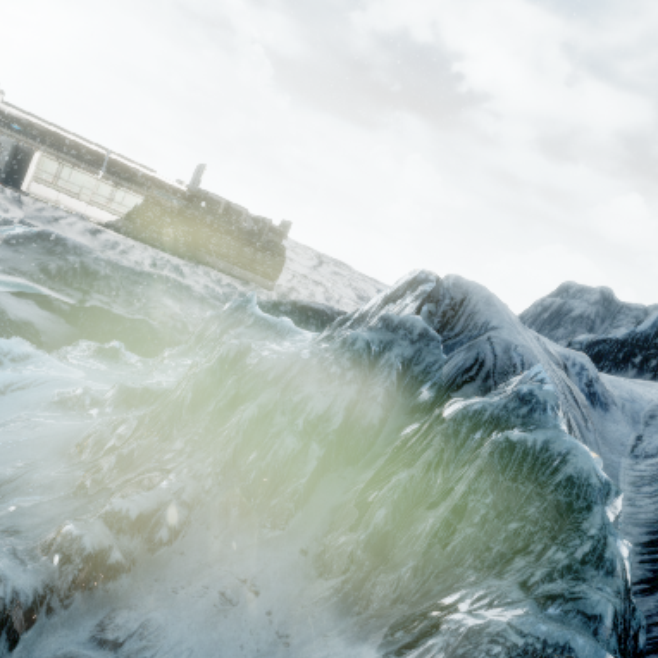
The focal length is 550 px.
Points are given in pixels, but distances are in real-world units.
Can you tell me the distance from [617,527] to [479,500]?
1017 millimetres

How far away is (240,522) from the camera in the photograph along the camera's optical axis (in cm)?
576

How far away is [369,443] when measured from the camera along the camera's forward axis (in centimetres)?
652

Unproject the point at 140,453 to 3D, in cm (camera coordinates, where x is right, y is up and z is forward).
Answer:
(-234, -153, 659)

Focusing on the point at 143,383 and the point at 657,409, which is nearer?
the point at 143,383

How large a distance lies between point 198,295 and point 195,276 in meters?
10.4

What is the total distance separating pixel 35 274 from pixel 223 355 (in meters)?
14.2

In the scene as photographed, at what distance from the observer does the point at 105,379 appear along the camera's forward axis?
385 inches

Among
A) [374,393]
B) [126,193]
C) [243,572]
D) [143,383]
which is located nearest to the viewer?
[243,572]

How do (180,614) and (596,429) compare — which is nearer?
(180,614)

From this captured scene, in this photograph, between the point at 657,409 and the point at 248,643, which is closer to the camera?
the point at 248,643

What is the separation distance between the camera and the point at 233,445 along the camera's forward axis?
6127 millimetres

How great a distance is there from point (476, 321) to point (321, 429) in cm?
313

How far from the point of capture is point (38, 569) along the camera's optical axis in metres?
4.90

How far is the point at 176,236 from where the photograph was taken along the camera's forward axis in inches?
1438

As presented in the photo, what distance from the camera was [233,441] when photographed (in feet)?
20.1

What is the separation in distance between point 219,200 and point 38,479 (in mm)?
34378

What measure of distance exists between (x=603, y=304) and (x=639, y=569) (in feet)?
127

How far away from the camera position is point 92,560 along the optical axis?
5.00 metres

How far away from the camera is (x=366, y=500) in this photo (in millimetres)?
5806

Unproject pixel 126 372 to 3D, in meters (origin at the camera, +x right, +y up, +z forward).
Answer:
(-4.03, -0.87, 10.49)

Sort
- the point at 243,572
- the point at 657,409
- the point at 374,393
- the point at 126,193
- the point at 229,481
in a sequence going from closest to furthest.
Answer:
the point at 243,572 < the point at 229,481 < the point at 374,393 < the point at 657,409 < the point at 126,193

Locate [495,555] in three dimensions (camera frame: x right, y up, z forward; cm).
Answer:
(131, -184, 493)
